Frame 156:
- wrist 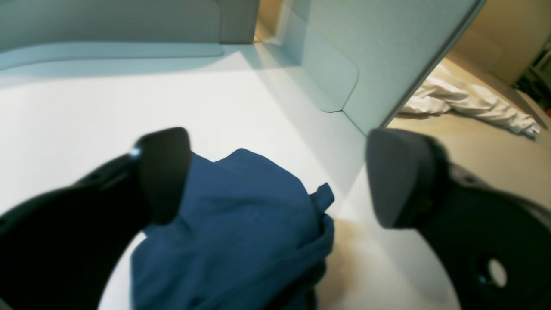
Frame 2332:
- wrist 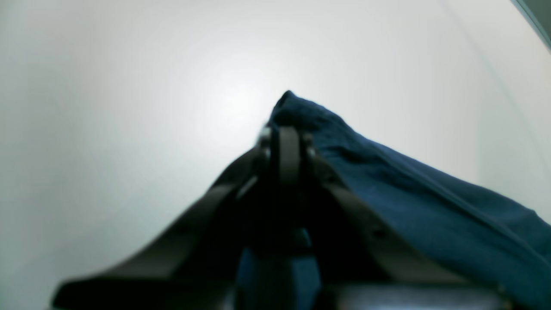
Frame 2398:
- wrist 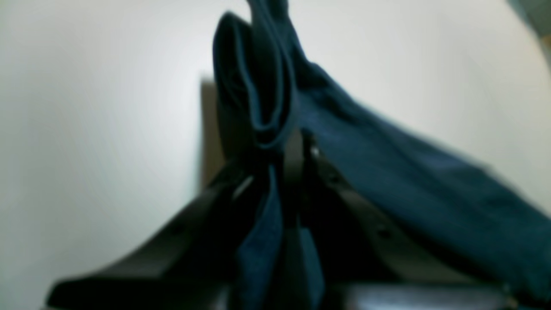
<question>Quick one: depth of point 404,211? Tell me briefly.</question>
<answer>The z-distance from the camera to point 404,211 is 15.0cm.</answer>
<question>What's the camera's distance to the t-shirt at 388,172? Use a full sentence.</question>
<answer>As far as I can tell, the t-shirt at 388,172 is 15.5cm from the camera.</answer>
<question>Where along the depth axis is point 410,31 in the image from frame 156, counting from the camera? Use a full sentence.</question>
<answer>The camera sees point 410,31 in the image from frame 156 at a depth of 35.2cm.</answer>
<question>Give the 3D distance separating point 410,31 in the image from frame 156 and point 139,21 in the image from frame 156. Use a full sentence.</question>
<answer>Point 139,21 in the image from frame 156 lies at a distance from point 410,31 in the image from frame 156 of about 52.4cm.</answer>
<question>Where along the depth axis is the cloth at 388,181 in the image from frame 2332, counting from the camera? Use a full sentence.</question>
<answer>The z-distance from the camera to the cloth at 388,181 in the image from frame 2332 is 14.8cm.</answer>
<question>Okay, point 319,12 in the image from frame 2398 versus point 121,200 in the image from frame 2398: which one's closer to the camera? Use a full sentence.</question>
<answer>Between point 319,12 in the image from frame 2398 and point 121,200 in the image from frame 2398, the lens is nearest to point 121,200 in the image from frame 2398.</answer>
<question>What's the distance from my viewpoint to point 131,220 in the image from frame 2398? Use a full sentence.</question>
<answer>Point 131,220 in the image from frame 2398 lies at roughly 9.6cm from the camera.</answer>
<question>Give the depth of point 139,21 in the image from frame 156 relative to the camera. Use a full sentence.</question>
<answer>Point 139,21 in the image from frame 156 sits 49.0cm from the camera.</answer>
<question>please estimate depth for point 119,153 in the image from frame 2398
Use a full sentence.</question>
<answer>The estimated depth of point 119,153 in the image from frame 2398 from the camera is 10.1cm.</answer>
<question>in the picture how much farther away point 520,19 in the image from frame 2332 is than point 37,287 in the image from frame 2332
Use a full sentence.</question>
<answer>Point 520,19 in the image from frame 2332 is more remote from the camera than point 37,287 in the image from frame 2332 by 29.0cm.</answer>
